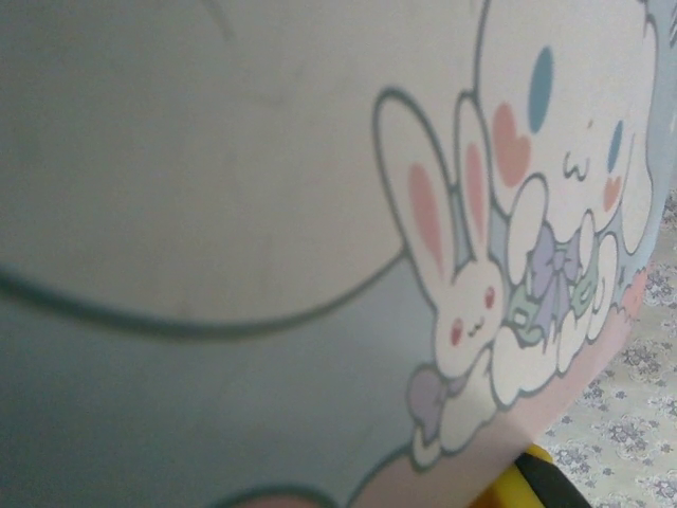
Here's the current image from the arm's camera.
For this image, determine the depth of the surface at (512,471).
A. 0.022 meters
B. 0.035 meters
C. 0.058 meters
C
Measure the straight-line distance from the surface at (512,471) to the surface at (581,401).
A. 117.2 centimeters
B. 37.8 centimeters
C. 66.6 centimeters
C
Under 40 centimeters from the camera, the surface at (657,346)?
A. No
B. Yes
A
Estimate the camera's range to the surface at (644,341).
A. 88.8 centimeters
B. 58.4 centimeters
B
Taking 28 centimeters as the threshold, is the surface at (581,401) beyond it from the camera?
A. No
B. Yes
B
